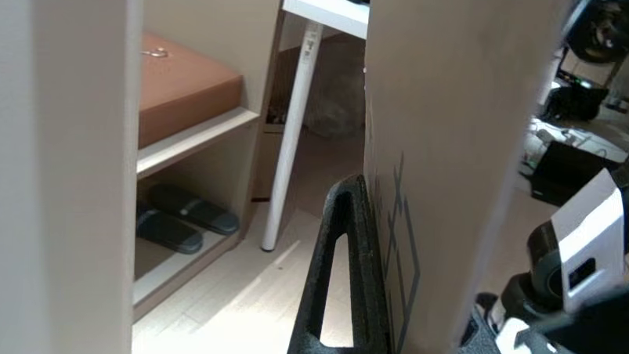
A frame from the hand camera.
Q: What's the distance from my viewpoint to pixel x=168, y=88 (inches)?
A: 44 in
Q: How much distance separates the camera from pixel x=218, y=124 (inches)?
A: 48 in
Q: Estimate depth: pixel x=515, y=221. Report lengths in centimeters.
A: 199 cm
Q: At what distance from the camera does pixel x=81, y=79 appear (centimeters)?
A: 49 cm
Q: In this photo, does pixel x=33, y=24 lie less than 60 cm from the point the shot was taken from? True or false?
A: True
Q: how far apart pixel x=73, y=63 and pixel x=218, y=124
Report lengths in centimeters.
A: 75 cm
